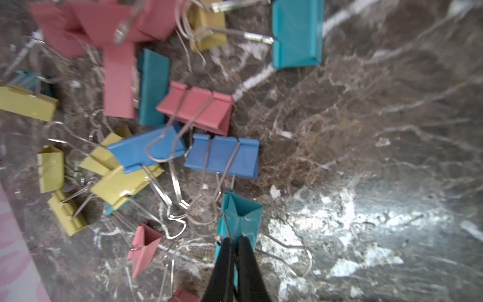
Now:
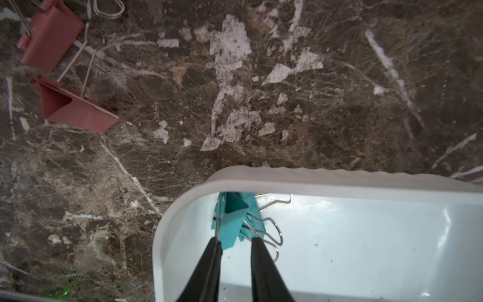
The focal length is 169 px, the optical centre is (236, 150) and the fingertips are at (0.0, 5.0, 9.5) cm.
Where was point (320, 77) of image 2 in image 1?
[402, 272]
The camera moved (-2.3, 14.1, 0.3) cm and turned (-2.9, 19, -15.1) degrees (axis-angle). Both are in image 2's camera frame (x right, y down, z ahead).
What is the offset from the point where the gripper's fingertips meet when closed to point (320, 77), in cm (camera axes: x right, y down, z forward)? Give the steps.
Same point in image 1: (402, 272)
Lens distortion: small
With the camera's turn undone = (402, 272) rotated by (2.9, -19, 15.1) degrees = (288, 263)
Disparity in y = 263 - 77 = 186 px
Pixels from centre = 263 - 150 = 113 px
Depth = (focal length * move down - pixels from centre * move ahead) / disparity = (169 * 14.1 - 113 * 0.3) / 186 = (2382.9 - 33.9) / 186 = 2349 / 186 = 12.6 cm
Right of the camera ~ 6.3 cm
Down from the camera ~ -5.1 cm
Offset = (right, down, depth) - fingertips = (6.3, -5.1, 12.6) - (0.0, 5.0, 9.5) = (6.3, -10.1, 3.1) cm
Would closing now pinch that exact spot? no
